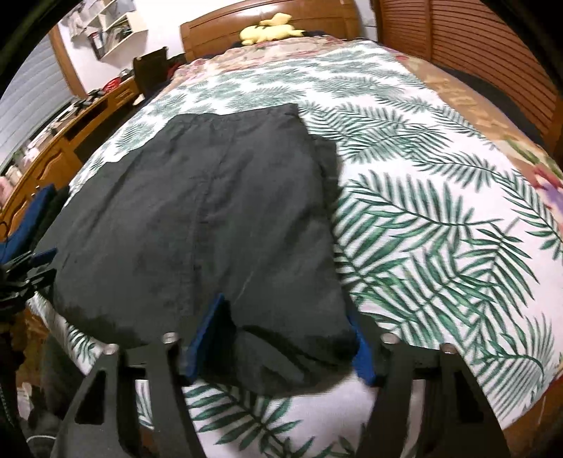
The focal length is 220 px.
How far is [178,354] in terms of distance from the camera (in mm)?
66

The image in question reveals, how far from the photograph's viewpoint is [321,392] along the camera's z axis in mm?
90

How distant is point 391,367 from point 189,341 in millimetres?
74

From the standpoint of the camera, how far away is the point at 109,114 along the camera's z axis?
3.764 ft

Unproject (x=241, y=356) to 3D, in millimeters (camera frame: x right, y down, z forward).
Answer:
(-18, 66, 101)

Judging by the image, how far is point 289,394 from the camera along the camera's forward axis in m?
0.092

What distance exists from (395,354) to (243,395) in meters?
0.087

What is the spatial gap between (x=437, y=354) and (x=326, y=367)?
0.192 ft

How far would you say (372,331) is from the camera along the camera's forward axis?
0.254 ft

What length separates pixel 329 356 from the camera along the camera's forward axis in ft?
0.293

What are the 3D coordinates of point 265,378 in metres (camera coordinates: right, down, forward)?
(-0.005, 0.074, 0.093)

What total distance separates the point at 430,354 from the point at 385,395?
0.030 metres

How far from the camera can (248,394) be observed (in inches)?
3.81
